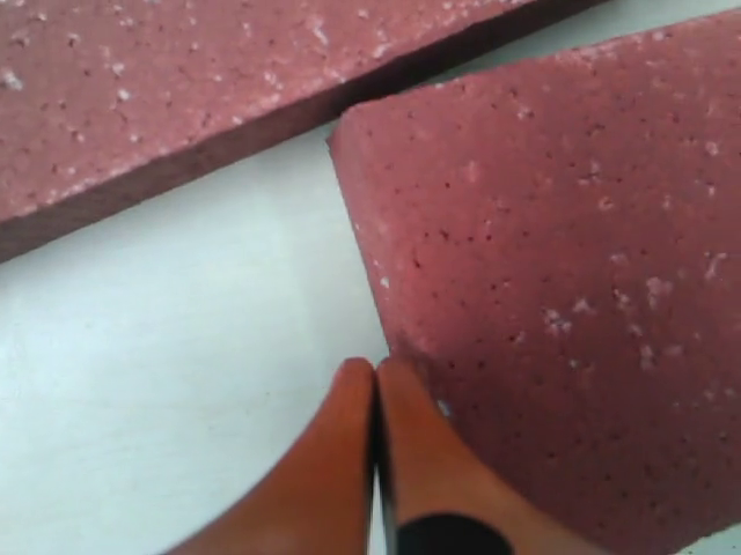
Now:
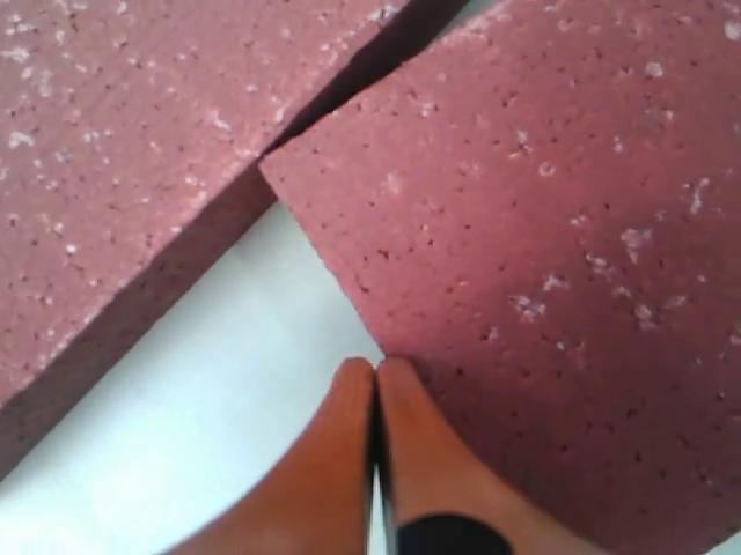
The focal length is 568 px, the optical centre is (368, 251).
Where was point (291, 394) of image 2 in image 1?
[247, 246]
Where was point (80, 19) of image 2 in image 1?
out of view
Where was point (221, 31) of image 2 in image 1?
out of view
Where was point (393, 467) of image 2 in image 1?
on the gripper
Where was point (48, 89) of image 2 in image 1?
out of view
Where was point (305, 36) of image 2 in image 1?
out of view
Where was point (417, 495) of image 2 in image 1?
on the gripper
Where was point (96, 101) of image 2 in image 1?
out of view
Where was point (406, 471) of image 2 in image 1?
on the gripper
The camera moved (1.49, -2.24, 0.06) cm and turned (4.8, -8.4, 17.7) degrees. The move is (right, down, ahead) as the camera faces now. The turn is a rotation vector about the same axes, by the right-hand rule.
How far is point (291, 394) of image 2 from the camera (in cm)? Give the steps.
Match in image 1: (247, 246)
Lens distortion: small
Without the rotation = (247, 246) rotated by (-4.8, 8.4, -17.7) degrees = (342, 317)
Disparity in y = 317 - 394 = -77 px
Pixels from centre = 317 - 251 = 66 px
Depth = (focal length * move down - pixels from centre * move ahead) / disparity = (568 * (-2.24) - 66 * 0.06) / (-77) = (-1272.32 - 3.96) / (-77) = -1276.28 / (-77) = 16.6 cm
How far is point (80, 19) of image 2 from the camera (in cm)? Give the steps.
Match in image 1: out of view, so can't triangulate
Estimated depth ≈ 11.9 cm
